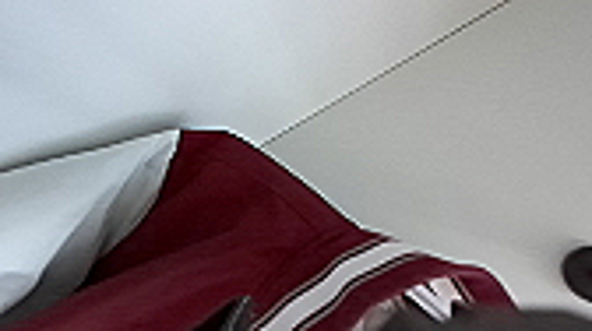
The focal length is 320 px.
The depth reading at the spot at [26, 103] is 218 mm.
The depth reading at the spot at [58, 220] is 224 mm.
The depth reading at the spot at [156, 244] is 249 mm.
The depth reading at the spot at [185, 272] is 195 mm.
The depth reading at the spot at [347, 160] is 377 mm.
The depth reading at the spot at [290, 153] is 387 mm.
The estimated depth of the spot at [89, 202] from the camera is 233 mm.
